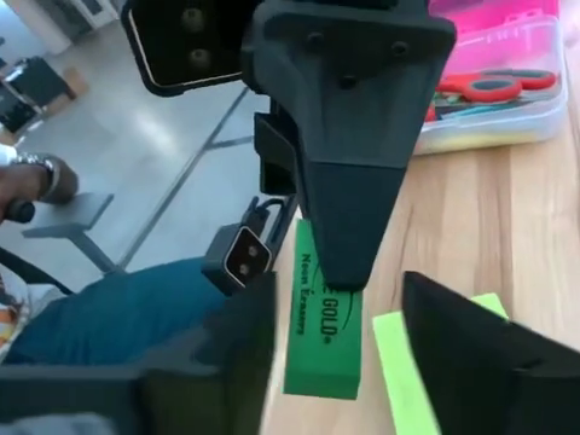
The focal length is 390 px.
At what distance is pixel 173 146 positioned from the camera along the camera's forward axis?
108.83 inches

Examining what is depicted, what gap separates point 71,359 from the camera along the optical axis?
0.668 m

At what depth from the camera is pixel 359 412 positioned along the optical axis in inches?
8.86

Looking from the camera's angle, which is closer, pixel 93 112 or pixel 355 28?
pixel 355 28

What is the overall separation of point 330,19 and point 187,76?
78 mm

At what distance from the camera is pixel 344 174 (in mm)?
115

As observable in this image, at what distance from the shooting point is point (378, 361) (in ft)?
0.787

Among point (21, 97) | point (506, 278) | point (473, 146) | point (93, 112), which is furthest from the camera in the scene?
point (21, 97)

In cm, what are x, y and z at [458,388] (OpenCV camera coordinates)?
(3.3, 3.3, 7.4)

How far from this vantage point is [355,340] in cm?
10.8

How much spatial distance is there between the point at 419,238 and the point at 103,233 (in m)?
2.398

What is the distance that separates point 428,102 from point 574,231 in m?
0.185

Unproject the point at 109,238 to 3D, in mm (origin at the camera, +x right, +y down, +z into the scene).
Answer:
(-1038, 122, 2272)

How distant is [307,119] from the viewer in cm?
11.7

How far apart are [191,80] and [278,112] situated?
44 mm

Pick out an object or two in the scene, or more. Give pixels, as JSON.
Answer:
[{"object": "clear box", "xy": [517, 115]}]

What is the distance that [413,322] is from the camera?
0.312 feet

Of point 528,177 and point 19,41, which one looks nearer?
point 528,177
